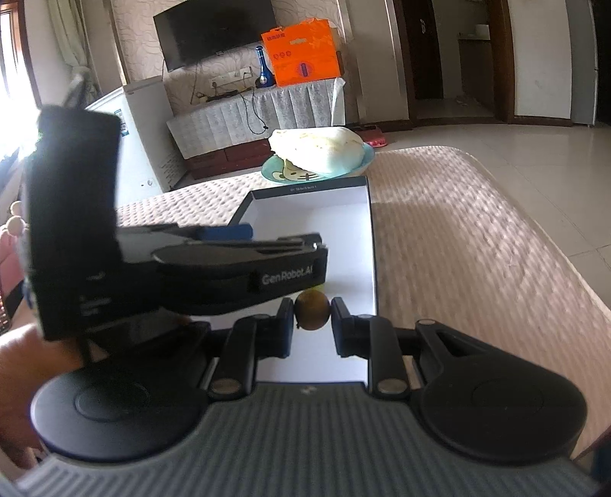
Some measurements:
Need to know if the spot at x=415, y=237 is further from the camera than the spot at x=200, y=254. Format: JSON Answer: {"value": true}
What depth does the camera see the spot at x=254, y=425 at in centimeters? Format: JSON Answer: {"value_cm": 4.4}
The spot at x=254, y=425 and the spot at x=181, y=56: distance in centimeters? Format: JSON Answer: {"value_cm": 239.2}
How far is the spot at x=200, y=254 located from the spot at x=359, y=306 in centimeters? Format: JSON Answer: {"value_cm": 18.0}
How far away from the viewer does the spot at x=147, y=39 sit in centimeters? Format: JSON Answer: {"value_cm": 163.4}
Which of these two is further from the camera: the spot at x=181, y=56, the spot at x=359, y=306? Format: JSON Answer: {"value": "spot at x=181, y=56"}
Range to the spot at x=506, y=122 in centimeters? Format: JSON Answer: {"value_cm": 194.8}
